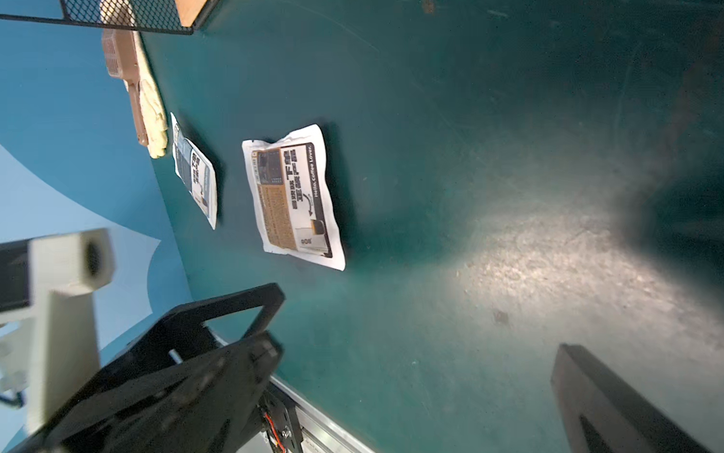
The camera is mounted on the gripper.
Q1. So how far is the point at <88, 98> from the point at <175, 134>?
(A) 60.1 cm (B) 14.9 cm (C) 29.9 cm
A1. C

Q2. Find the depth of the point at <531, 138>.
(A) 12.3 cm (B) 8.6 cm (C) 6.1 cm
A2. A

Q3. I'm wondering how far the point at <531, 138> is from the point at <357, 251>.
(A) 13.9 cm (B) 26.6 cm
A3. A

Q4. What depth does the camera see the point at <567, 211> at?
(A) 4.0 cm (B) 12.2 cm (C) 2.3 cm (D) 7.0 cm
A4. B

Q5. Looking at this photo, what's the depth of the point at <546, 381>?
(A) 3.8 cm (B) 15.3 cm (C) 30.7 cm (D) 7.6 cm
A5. B

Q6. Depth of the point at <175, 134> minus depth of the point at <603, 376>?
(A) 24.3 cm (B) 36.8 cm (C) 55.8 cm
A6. B

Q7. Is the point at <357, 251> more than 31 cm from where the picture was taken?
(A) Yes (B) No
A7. B

